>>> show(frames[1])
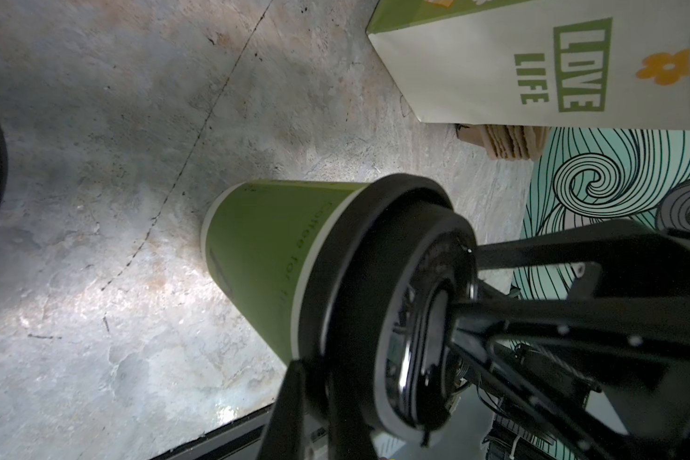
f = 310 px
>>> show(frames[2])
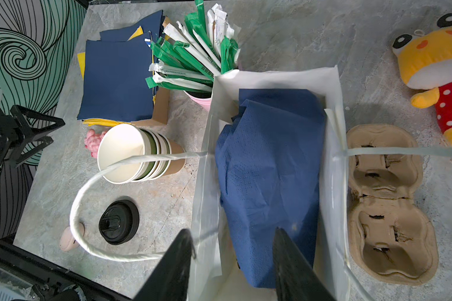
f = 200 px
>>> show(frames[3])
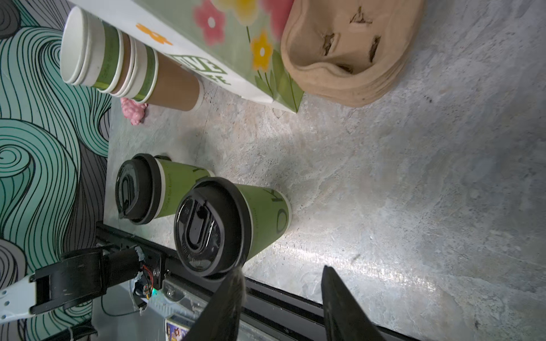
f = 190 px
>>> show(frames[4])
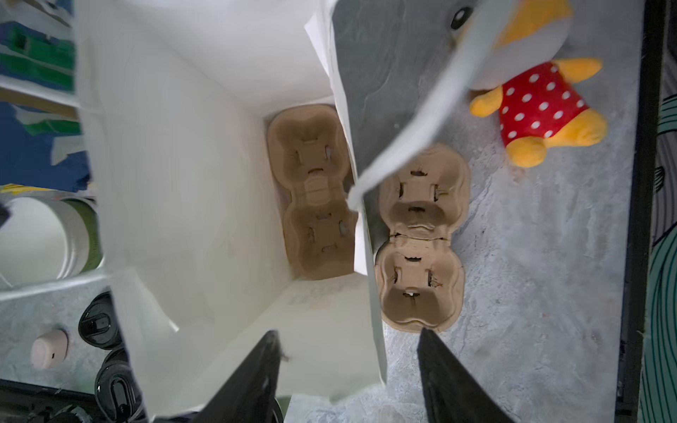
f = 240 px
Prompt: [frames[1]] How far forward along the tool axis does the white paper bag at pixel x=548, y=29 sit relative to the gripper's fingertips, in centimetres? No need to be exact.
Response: 13

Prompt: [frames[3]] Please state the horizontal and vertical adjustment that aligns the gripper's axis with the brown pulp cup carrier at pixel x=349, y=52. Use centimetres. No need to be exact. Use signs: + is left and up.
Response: [-7, +10]

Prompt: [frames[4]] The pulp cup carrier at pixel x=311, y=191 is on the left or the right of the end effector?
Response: left

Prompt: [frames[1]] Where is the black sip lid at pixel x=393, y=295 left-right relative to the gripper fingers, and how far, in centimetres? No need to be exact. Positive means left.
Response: -2

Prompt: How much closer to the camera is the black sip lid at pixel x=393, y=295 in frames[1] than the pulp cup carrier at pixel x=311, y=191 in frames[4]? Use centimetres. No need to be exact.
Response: 24

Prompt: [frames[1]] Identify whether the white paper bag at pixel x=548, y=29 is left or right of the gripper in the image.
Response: right

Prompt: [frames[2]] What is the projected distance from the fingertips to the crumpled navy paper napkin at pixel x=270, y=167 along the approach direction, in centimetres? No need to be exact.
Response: 8

